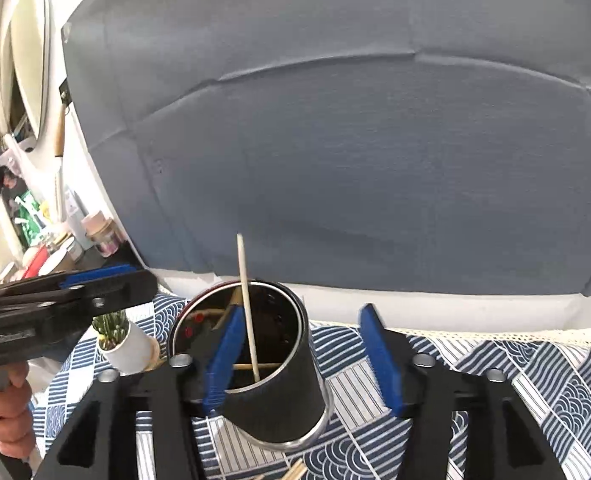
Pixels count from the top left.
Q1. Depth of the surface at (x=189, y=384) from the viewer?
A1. approx. 0.065 meters

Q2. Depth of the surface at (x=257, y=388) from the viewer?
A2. approx. 0.133 meters

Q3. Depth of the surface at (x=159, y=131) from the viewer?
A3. approx. 0.314 meters

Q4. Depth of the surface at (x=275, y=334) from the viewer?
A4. approx. 0.223 meters

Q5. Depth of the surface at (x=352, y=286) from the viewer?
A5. approx. 0.376 meters

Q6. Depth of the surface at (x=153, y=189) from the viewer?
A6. approx. 0.389 meters

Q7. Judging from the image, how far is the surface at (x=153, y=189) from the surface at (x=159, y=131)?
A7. approx. 0.112 meters

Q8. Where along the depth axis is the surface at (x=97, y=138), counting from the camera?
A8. approx. 0.365 meters

